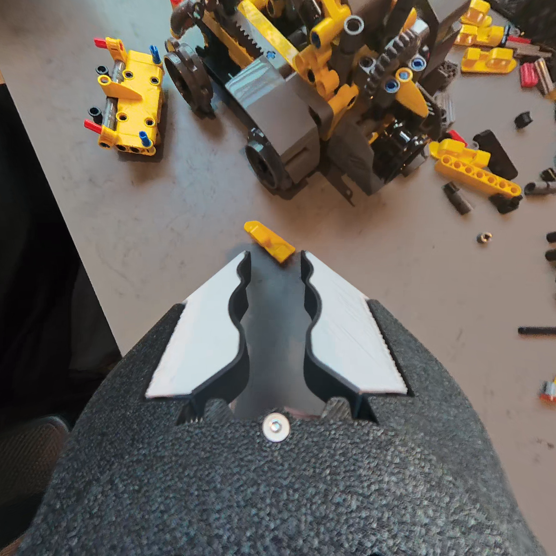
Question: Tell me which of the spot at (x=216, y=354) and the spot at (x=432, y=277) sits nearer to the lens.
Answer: spot at (x=216, y=354)

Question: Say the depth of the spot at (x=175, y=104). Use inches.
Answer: 7

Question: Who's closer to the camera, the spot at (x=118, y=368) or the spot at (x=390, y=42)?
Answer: spot at (x=118, y=368)

